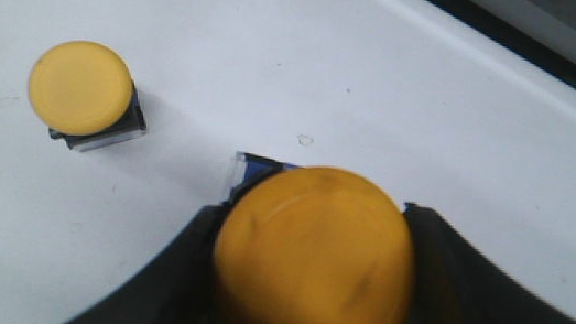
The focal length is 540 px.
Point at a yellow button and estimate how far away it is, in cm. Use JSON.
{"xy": [79, 87], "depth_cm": 21.0}
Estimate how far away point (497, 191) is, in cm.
32.7
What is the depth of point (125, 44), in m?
0.291
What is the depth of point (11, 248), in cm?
26.1
